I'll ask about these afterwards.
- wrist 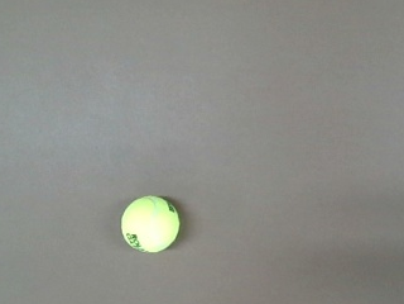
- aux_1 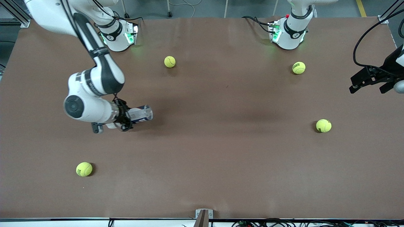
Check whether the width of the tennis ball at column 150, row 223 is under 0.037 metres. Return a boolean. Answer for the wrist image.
False

